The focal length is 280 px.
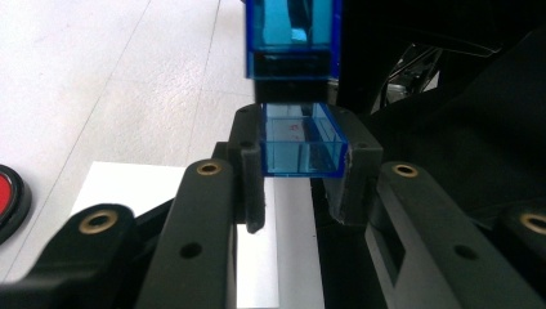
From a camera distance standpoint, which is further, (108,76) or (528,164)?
(108,76)

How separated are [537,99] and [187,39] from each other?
351mm

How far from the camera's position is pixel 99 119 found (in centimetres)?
24.7

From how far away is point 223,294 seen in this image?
0.146 feet

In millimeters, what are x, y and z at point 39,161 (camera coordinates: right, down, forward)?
(-180, 6, 214)

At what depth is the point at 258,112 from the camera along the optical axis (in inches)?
4.22

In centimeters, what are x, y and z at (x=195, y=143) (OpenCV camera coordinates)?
(-6.8, -0.9, 25.0)

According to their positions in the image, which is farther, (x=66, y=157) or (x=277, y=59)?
(x=66, y=157)

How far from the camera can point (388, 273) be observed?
0.073 m

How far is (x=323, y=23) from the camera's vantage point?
101 millimetres

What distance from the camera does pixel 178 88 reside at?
287 mm

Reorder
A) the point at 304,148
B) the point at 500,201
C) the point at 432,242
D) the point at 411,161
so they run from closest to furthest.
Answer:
1. the point at 432,242
2. the point at 304,148
3. the point at 500,201
4. the point at 411,161

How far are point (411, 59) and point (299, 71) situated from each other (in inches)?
31.93

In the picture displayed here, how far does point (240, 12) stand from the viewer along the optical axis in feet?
1.310

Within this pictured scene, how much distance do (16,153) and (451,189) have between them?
365 millimetres

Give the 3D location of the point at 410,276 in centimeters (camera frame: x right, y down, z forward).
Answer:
(3.0, 2.7, 6.1)

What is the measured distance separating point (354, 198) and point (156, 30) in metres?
0.344

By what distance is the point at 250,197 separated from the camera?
87 millimetres

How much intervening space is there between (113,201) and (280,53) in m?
0.172

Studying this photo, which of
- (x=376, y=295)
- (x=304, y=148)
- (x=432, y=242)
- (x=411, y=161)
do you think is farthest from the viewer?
(x=411, y=161)

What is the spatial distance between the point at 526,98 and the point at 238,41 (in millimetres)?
299

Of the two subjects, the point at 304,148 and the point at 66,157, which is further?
the point at 66,157

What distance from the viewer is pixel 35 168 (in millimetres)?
210
